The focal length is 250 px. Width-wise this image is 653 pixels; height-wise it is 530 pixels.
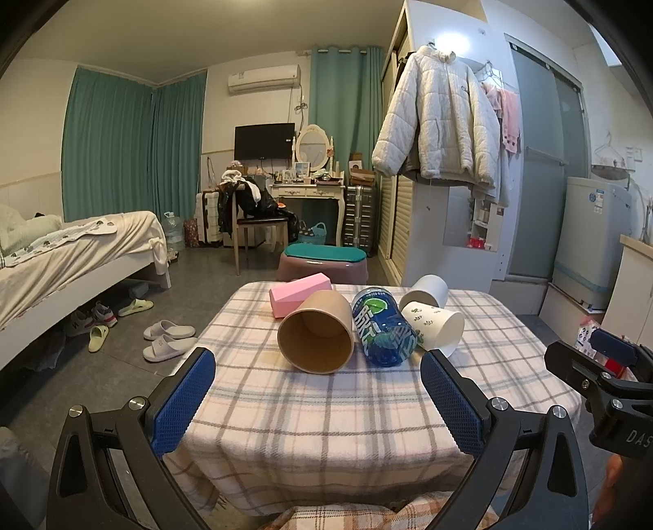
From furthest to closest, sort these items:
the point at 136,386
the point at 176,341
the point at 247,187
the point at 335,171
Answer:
the point at 335,171
the point at 247,187
the point at 176,341
the point at 136,386

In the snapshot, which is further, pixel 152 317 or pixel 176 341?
pixel 152 317

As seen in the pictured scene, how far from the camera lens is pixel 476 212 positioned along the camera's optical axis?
4.571ft

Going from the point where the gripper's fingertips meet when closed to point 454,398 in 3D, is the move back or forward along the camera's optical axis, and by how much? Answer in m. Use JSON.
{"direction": "back", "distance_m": 0.058}

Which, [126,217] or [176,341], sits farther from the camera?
[126,217]

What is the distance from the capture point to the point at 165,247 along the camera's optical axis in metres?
1.543

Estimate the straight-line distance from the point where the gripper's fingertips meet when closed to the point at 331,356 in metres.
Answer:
0.196

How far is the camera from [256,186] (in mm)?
1903

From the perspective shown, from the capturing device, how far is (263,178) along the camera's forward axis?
8.745ft

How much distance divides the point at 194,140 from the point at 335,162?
1935 millimetres

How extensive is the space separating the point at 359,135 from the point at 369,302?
8.937 ft

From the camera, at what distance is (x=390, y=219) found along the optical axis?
2.080 m

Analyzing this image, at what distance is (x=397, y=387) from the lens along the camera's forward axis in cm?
26.8

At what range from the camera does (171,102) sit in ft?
8.265

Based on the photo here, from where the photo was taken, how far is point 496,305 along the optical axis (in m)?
0.450

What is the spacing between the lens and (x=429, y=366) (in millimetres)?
96

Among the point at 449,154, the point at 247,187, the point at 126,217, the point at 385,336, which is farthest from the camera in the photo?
the point at 247,187

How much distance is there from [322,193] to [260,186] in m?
0.701

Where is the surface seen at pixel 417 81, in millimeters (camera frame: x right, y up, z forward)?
(481, 953, 857)

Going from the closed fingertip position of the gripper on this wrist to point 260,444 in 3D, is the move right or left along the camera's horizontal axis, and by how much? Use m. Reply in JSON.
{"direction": "left", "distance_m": 0.053}

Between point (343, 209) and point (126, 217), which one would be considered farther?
point (343, 209)

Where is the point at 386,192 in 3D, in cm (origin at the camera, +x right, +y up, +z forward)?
(66.4, 83.5, 226.4)

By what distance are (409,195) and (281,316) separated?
1.370 meters

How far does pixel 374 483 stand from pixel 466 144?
4.138ft

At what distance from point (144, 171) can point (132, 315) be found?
272.8 centimetres

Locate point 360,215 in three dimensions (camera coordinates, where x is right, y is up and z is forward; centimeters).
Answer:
(42.0, 62.1, 237.7)

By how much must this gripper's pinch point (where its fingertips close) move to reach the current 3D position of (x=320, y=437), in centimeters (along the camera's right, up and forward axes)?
(0.3, -11.6, 7.5)
